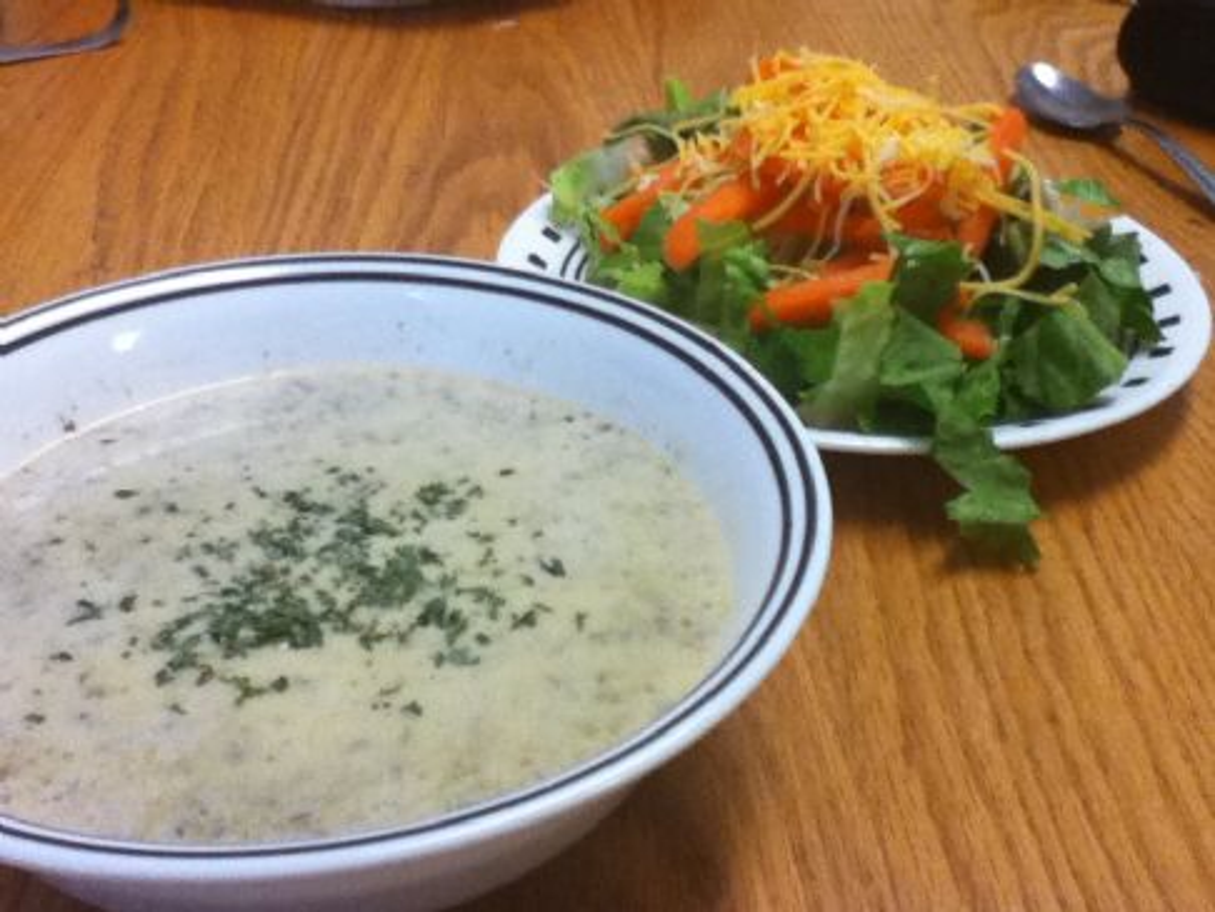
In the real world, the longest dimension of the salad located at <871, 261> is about 6 in.
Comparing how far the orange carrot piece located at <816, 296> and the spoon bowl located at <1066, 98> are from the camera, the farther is the spoon bowl.
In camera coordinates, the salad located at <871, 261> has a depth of 22 in.
